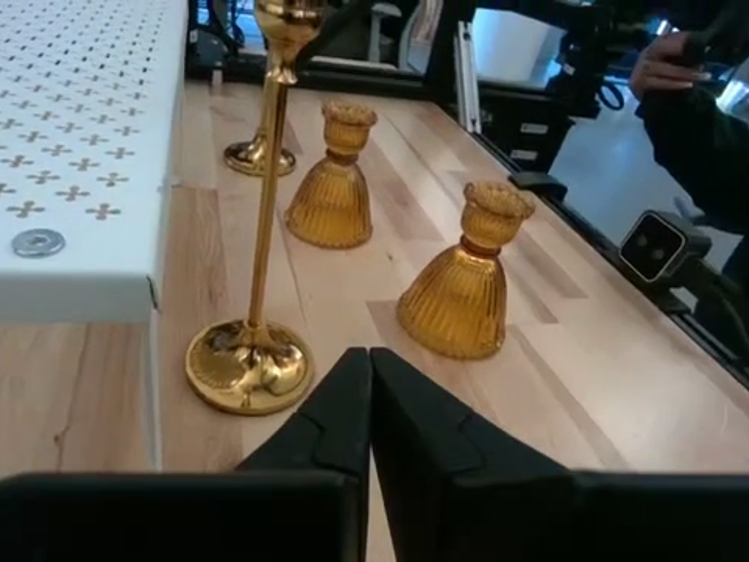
> you're the gripper. is the amber ribbed candle holder @ column 326, row 216 less than 20 cm from your fingertips? True or false?
false
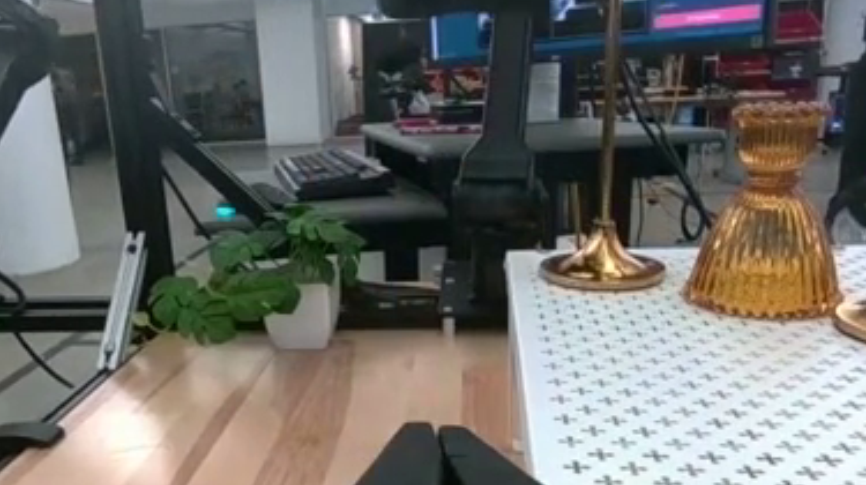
> you're the gripper. is the amber ribbed candle holder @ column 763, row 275 less than 20 cm from your fingertips? True or false?
false
